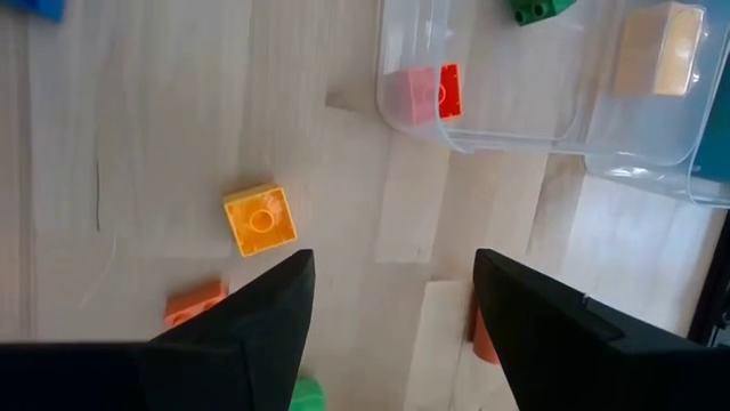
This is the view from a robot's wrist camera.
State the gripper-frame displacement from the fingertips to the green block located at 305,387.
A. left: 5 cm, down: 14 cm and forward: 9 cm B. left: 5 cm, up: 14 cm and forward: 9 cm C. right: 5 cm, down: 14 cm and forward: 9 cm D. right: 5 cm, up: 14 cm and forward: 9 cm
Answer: A
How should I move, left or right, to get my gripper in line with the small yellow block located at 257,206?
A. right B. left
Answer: B
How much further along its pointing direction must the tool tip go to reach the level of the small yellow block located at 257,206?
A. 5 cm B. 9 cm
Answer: B
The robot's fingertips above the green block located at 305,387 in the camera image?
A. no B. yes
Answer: B
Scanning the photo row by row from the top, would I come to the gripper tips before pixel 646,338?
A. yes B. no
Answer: A
